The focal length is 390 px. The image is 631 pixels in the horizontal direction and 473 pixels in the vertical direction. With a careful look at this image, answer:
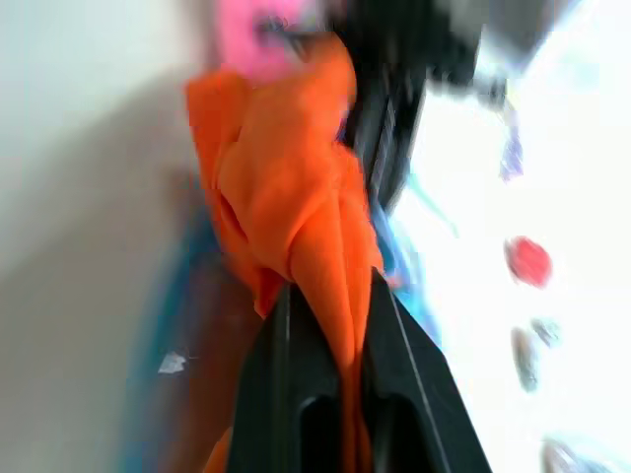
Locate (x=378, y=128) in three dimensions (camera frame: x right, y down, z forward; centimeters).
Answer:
(2.4, -3.8, 13.9)

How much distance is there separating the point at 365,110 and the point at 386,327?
0.305 ft

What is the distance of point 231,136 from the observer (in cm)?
10.6

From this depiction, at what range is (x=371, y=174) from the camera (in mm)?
140

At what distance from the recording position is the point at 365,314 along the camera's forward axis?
6.6 cm

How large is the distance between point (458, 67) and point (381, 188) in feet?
0.176

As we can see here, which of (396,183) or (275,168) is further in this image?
(396,183)

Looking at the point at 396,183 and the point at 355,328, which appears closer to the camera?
the point at 355,328

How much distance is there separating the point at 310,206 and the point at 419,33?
3.72 inches

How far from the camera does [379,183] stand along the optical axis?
143mm

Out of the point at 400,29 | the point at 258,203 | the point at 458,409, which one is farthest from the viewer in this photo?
the point at 400,29

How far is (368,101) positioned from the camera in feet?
0.447

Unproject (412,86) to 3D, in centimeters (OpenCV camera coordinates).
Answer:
(3.7, -5.4, 14.1)

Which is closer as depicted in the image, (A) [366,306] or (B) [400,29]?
(A) [366,306]

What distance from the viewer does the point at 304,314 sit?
0.220ft

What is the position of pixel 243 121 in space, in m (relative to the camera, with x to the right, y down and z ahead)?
(-0.018, -0.031, 0.105)

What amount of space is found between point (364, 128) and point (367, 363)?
0.096m

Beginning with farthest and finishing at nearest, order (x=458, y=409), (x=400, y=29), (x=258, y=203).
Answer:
(x=400, y=29) → (x=258, y=203) → (x=458, y=409)

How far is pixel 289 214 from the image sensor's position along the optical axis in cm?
7.7

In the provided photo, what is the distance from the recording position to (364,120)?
0.447 feet

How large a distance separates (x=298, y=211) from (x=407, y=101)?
8.8cm

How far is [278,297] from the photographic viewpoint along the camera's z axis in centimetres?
7.0

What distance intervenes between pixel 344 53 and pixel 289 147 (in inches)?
2.39
